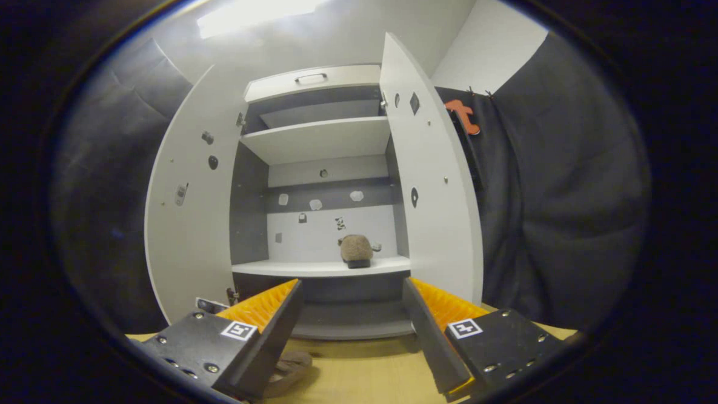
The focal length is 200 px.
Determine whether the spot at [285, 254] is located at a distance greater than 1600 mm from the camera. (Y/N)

N

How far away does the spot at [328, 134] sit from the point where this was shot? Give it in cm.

60.2 cm

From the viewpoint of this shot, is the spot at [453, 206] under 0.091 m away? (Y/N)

N

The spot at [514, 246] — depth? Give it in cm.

78.0 cm

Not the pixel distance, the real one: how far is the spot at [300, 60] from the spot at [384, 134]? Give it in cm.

166.2 cm

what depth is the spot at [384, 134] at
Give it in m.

0.626 m

